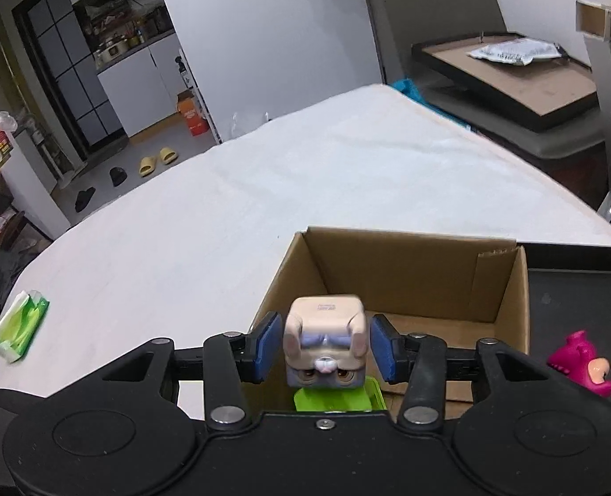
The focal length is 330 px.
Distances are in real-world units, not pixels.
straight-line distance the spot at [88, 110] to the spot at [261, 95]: 2.3 metres
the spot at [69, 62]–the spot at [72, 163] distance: 1.0 metres
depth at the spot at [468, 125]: 0.5 metres
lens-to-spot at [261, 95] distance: 1.5 metres
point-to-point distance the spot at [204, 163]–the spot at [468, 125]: 0.5 metres
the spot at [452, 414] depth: 0.2 metres
